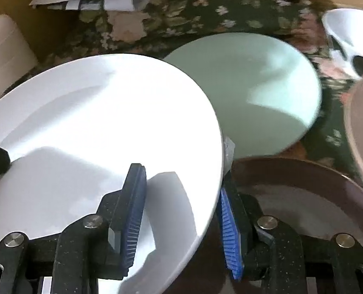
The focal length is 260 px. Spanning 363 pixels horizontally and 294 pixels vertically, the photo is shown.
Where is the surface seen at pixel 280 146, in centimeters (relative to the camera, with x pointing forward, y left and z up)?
(21.0, -8.4, -0.1)

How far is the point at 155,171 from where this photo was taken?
0.419 feet

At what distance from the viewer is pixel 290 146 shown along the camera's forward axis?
0.676ft

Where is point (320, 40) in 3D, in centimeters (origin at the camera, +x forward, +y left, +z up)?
(28.2, -18.0, 13.0)

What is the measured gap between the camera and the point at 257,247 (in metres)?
0.075

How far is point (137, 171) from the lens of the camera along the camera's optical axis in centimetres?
11.0

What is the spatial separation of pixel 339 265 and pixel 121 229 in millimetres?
66

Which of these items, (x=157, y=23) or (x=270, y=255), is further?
(x=157, y=23)

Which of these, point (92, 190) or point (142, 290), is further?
point (92, 190)

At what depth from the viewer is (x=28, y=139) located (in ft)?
0.541

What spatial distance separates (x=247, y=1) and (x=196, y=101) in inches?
7.68

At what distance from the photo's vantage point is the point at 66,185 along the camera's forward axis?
0.143m

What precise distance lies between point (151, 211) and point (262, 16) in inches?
9.85

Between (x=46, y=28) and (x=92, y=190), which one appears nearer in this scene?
(x=92, y=190)

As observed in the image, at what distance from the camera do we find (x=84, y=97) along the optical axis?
0.164 meters

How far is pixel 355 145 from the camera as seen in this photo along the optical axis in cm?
14.7

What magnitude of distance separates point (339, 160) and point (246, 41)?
18.1 centimetres
